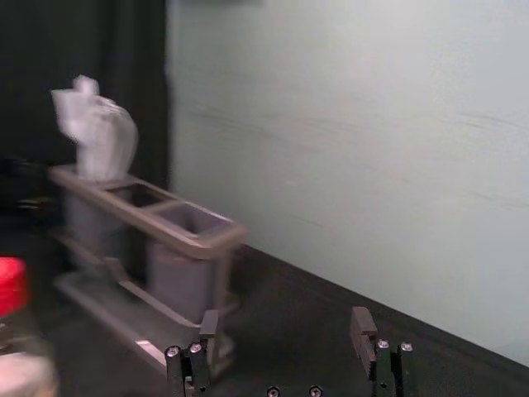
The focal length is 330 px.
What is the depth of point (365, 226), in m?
0.793
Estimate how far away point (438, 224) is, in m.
0.707
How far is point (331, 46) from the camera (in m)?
0.729
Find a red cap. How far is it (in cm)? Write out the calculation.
Location: (13, 293)
Edges: (14, 258), (14, 311)
Size in the image = 311 - 258 = 53 px
Physical size ≈ 3.0 cm
Distance = focal length · physical size / size in the image = 330 · 3.0 / 53 = 18.7 cm
